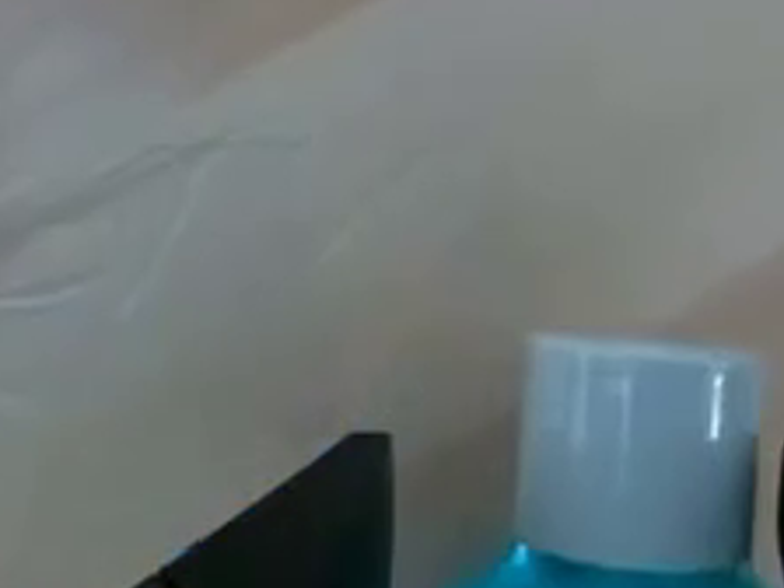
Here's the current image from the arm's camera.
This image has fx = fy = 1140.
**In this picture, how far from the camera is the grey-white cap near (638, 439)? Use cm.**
9.8 cm, roughly.

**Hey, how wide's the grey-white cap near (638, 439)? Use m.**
My estimate is 0.021 m.

